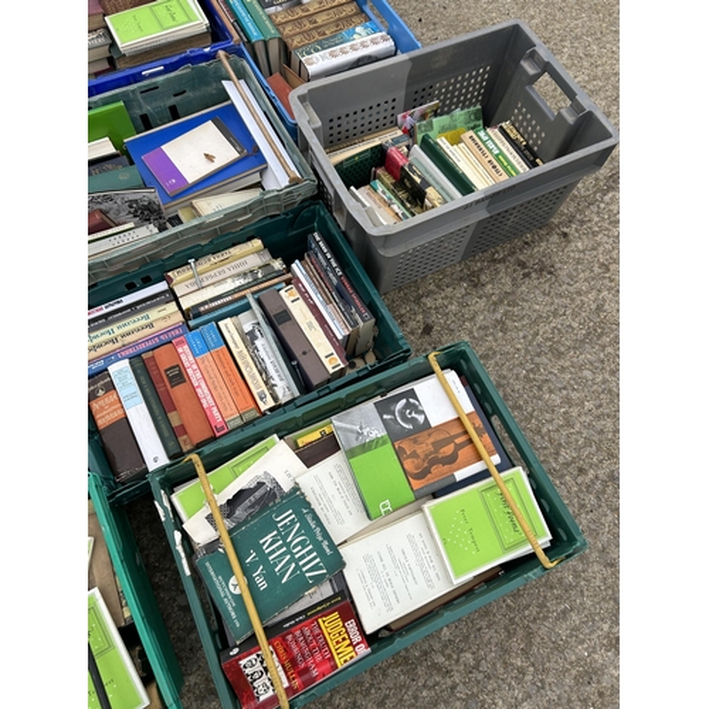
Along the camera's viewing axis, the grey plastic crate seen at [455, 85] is 5 feet out.
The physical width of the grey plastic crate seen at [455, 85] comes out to 2 feet.
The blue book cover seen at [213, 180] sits 5 feet from the camera.
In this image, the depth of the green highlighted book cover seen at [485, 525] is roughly 4 feet.
